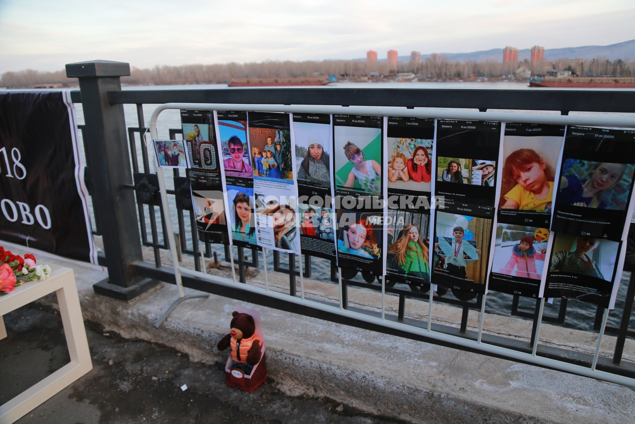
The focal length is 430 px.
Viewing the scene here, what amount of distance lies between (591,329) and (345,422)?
503 centimetres

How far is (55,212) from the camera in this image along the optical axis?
3.63 meters

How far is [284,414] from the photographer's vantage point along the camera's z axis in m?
2.50

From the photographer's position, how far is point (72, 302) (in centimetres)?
282

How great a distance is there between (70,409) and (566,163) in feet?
9.98

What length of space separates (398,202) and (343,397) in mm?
1237

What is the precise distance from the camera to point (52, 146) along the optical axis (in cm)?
340

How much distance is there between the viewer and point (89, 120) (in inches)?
124

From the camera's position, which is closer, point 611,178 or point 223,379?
point 611,178

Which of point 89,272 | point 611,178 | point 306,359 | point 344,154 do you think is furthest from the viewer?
point 89,272

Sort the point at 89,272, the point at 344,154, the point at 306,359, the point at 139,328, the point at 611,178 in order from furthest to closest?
the point at 89,272 > the point at 139,328 > the point at 306,359 > the point at 344,154 > the point at 611,178

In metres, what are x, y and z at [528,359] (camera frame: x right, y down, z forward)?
(1.07, 0.75, 2.18)

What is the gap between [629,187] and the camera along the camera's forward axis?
1689 millimetres

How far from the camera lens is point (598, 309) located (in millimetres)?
2121

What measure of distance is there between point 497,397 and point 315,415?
1.01m

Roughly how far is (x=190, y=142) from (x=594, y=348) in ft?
9.08

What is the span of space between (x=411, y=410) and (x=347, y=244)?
98cm

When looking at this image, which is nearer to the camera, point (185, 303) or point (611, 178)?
point (611, 178)

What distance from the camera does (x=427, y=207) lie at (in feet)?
6.85

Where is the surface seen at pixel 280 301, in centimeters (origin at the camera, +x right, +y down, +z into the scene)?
(-25, 59, 286)

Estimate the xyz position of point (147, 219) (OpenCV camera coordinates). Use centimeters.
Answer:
(-495, 22, 1248)

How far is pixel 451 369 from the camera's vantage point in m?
2.45

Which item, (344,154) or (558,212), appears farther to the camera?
(344,154)
